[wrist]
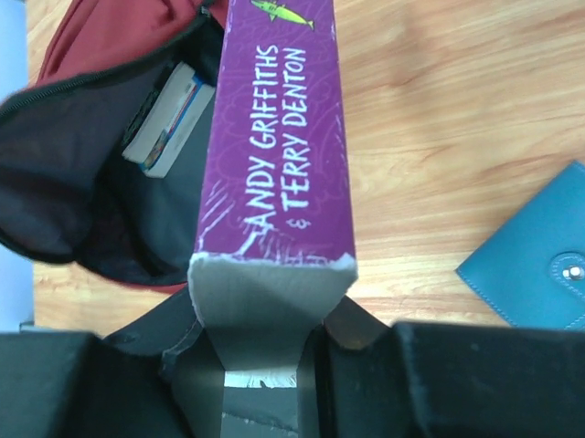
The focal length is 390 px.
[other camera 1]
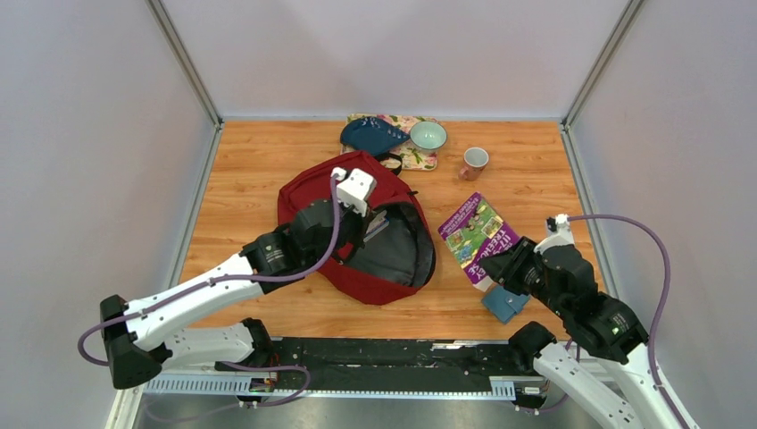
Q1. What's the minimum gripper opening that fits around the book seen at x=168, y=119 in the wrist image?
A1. 4.9 cm

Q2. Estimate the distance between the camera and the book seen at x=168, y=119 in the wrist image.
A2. 41.1 cm

